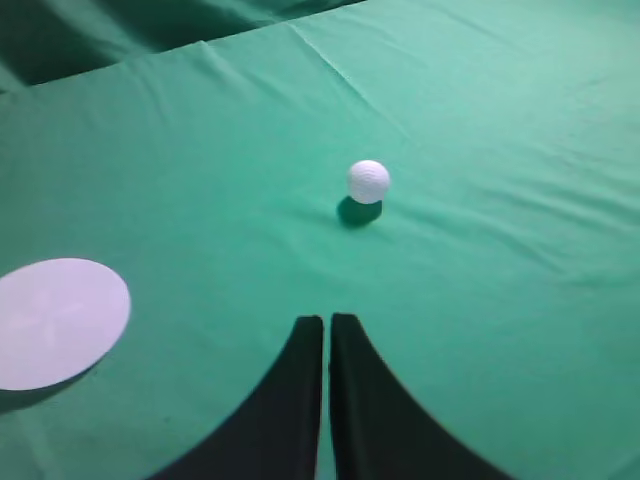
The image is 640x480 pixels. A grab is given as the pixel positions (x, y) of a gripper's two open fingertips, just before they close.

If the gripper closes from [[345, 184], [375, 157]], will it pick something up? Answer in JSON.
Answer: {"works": false, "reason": "finger_hits_object"}

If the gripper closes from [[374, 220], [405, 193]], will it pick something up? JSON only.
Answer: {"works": false, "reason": "slips"}

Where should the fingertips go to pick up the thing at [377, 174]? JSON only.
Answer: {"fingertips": [[337, 198], [398, 193]]}

